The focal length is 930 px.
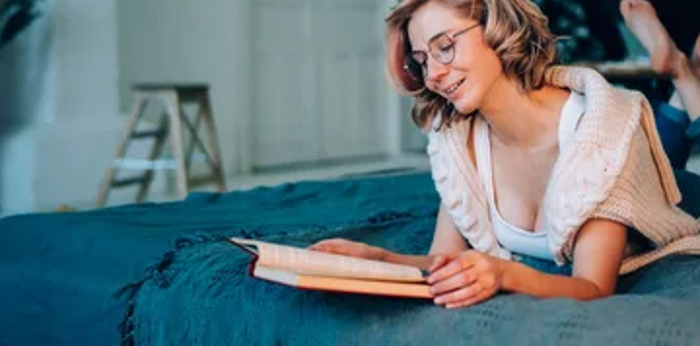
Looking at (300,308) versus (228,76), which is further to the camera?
(228,76)

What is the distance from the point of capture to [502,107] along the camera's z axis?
1.30m

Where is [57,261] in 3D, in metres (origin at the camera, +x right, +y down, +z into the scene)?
(-0.50, 0.15, 1.67)

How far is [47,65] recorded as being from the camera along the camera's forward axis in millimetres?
4771

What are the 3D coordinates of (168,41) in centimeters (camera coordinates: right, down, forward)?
(-103, -75, 538)

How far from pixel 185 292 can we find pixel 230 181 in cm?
400

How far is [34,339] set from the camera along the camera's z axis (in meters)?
1.61

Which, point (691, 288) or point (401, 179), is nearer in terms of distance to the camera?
point (691, 288)

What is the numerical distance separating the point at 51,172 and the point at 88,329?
132 inches

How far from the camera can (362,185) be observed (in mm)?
2383

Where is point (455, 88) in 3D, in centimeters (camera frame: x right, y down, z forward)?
(14, -11, 124)

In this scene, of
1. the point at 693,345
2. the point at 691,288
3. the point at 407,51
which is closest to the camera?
the point at 693,345

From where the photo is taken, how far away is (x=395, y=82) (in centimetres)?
136

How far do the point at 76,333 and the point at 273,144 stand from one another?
4.51 metres

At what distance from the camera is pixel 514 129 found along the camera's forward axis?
4.37ft

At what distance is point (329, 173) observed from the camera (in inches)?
220

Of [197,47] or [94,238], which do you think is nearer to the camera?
[94,238]

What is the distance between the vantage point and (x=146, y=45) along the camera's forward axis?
5.29 m

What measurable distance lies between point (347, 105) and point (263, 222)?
182 inches

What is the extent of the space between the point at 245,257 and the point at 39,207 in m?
3.48

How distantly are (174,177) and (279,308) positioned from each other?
405 centimetres

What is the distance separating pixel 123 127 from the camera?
4944mm

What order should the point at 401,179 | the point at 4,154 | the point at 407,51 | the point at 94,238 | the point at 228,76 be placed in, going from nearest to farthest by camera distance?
1. the point at 407,51
2. the point at 94,238
3. the point at 401,179
4. the point at 4,154
5. the point at 228,76
